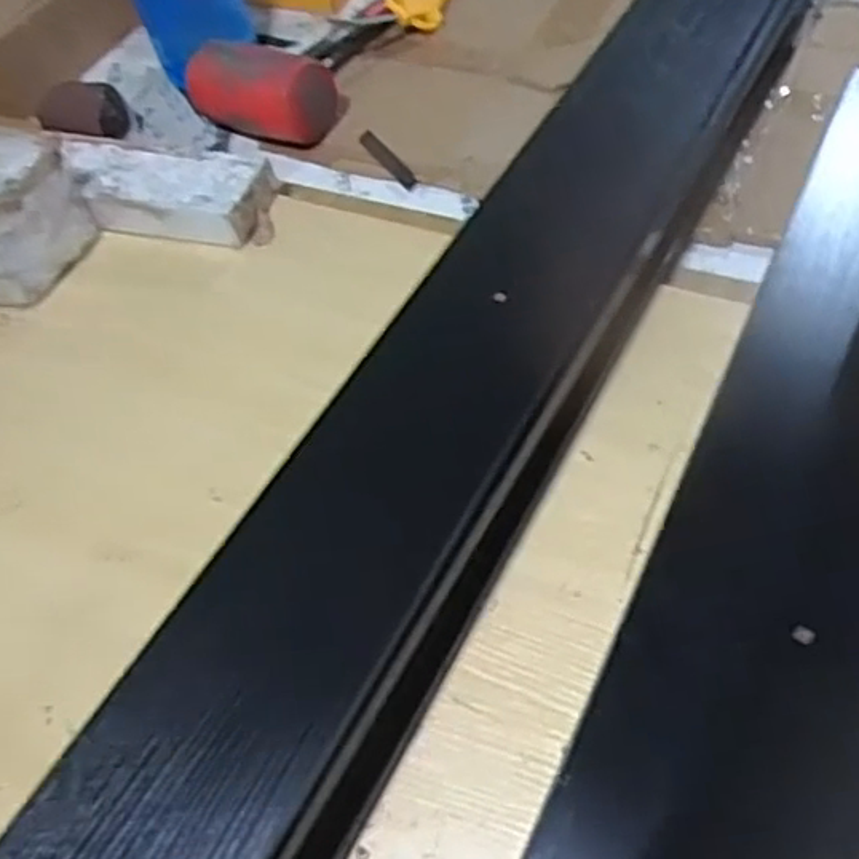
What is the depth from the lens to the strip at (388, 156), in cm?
85.1
